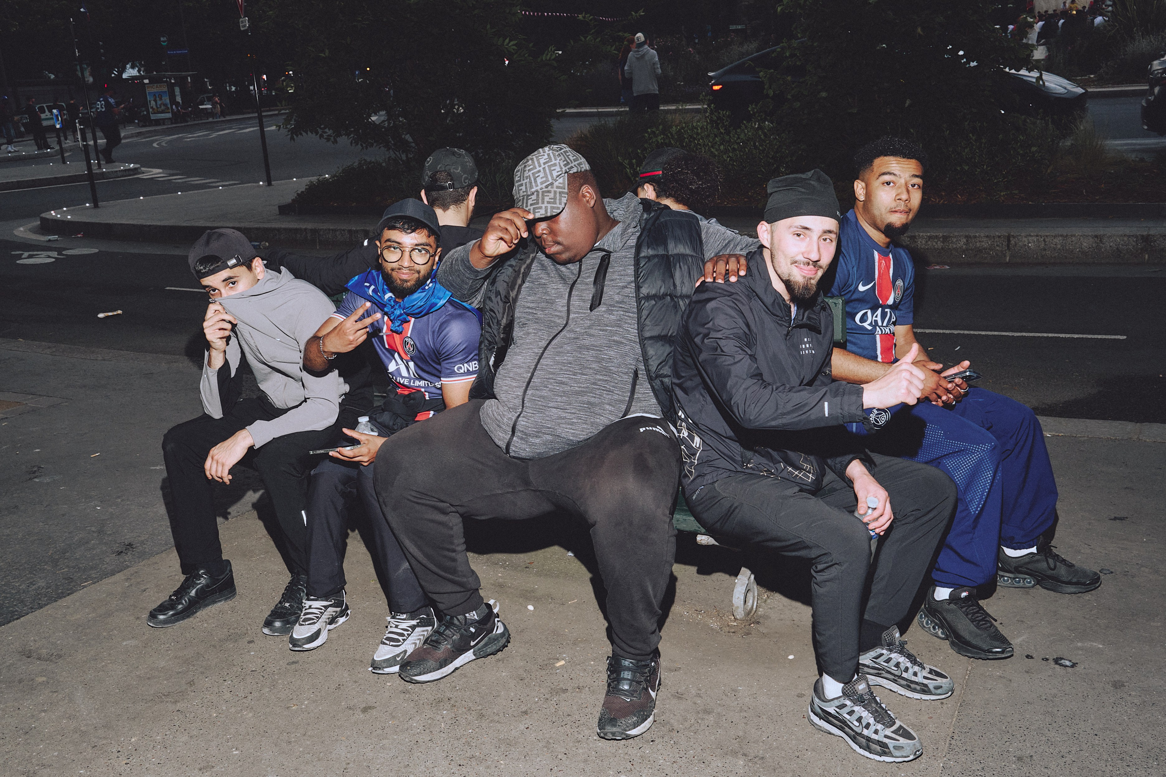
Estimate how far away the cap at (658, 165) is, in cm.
352.6
